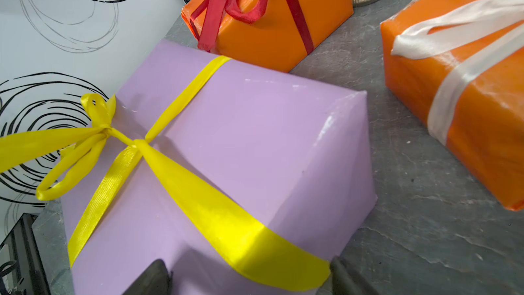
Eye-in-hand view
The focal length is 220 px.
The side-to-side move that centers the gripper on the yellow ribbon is 0.003 metres to the right.
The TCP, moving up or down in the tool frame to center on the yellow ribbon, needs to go 0.011 metres up.
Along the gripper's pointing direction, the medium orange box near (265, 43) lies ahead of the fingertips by 0.228 metres.
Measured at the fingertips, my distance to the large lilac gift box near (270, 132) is 0.058 metres.
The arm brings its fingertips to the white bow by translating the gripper 0.142 metres to the right, 0.093 metres up and 0.086 metres forward.
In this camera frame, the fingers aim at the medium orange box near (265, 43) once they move up.
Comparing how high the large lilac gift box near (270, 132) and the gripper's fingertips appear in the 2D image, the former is higher.
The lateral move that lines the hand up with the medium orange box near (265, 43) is 0.018 metres to the right.
